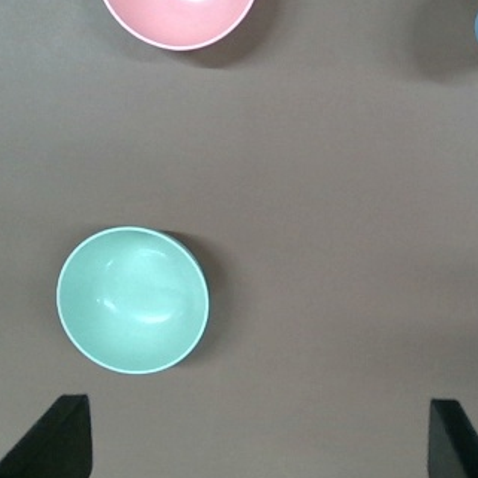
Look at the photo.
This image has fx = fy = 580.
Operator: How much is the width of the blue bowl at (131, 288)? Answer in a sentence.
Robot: The estimated width of the blue bowl at (131, 288) is 13.3 cm.
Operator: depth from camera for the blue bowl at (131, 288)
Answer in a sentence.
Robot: The range from the camera to the blue bowl at (131, 288) is 55.3 cm.
